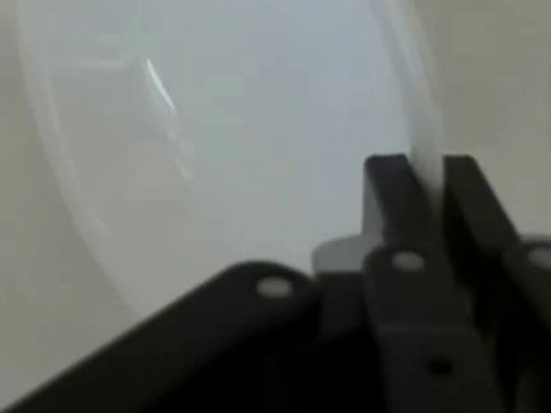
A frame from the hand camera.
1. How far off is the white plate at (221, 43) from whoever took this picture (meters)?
0.196 m
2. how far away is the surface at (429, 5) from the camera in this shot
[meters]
0.265 m
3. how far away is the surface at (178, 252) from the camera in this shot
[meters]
0.231 m
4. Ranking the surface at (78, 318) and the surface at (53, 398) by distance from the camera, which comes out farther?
the surface at (78, 318)
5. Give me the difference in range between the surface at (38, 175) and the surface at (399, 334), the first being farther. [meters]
0.175 m
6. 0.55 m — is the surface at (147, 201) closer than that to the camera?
yes
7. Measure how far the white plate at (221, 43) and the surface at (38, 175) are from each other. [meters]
0.106 m
